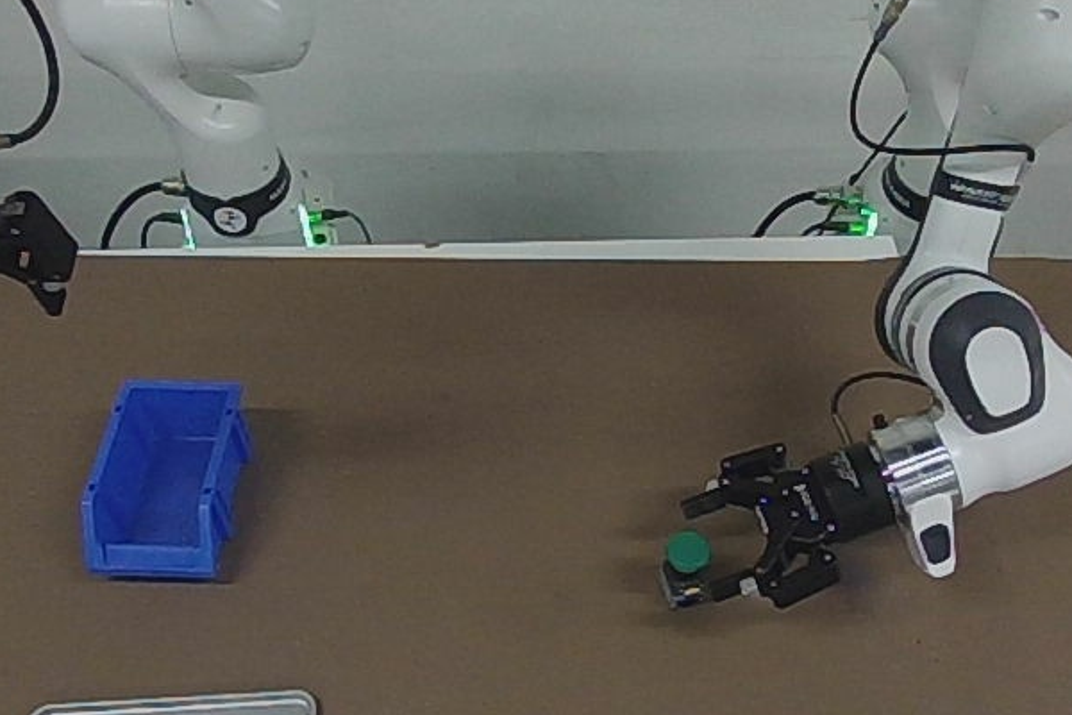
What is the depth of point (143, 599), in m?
0.985
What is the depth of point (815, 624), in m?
0.980
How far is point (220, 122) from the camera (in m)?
1.190
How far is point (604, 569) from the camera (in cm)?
101.2
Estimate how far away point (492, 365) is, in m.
1.152
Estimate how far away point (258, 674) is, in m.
0.944
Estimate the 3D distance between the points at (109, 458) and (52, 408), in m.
0.166
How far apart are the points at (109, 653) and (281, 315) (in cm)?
41.0
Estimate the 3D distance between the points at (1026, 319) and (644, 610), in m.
0.401
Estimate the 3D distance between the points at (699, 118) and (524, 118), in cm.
29.5
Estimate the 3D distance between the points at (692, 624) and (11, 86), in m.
1.465
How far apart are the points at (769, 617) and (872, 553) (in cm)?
12.3
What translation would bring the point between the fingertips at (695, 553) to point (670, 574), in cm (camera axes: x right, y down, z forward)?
-1.9, 2.1, 3.3
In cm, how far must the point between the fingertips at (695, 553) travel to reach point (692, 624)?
7.5
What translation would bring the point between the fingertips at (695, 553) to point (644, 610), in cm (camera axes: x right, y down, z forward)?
-4.2, 5.5, 4.6
